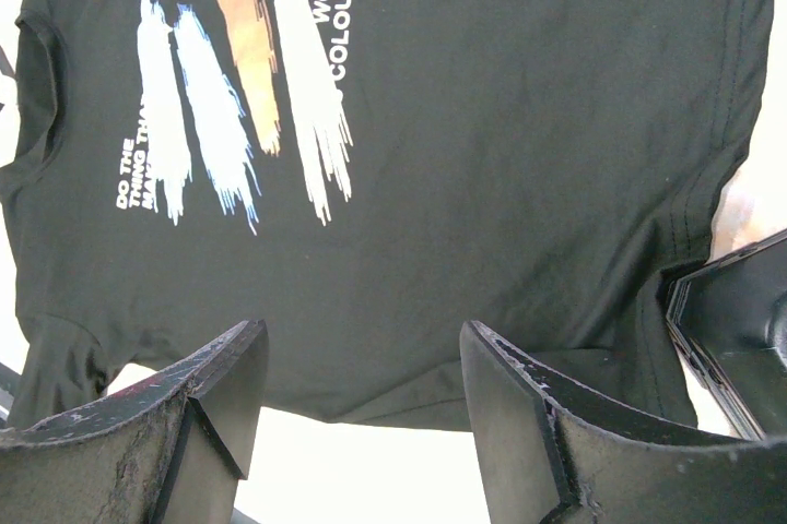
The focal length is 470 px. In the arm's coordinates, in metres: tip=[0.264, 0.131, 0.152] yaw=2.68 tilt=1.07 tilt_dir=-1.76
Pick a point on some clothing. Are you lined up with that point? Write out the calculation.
Clothing: at (357, 171)
Spot straight below the gripper: (471, 329)
Gap right in the image ≈ -0.071 m
Gap up in the image ≈ 0.103 m
Image right, in the arm's axes = (cos(yaw), sin(yaw)) = (cos(2.68), sin(2.68)) = (-0.895, 0.445)
Image up, in the arm's axes = (-sin(yaw), cos(yaw)) = (-0.445, -0.895)
Move = gap right × image right + gap up × image up = -0.071 × (-0.895, 0.445) + 0.103 × (-0.445, -0.895) = (0.018, -0.124) m
Target = tip + move = (0.264, 0.131) + (0.018, -0.124) = (0.282, 0.007) m
Length of the move = √(0.018² + (-0.124)²) = 0.125 m
Lined up (within 0.02 m)? 0.125 ≥ 0.02, so no
